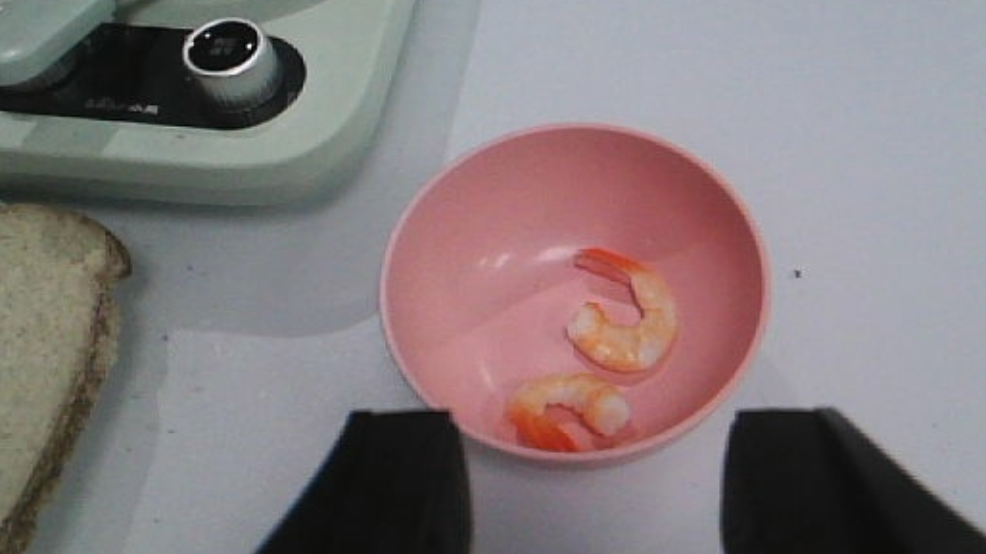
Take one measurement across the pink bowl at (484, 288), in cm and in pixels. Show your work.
True size ≈ 13.2 cm
Edge pixels: (380, 294), (768, 294)
Size in pixels = 768 − 380 = 388 px
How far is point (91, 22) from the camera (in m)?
0.363
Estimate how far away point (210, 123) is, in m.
0.370
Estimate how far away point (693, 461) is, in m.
0.346
